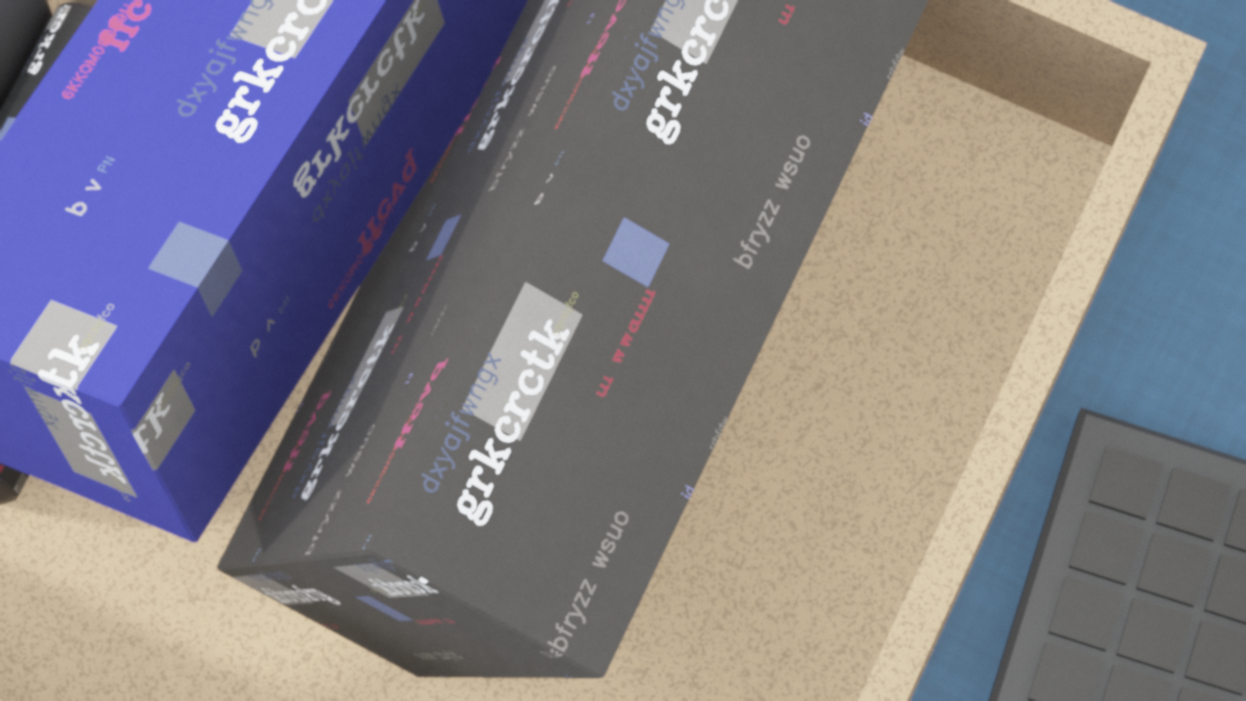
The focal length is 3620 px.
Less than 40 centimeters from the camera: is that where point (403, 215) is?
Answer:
nope
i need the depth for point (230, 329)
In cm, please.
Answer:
89
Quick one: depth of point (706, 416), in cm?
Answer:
86
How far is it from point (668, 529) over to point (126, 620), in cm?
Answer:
20
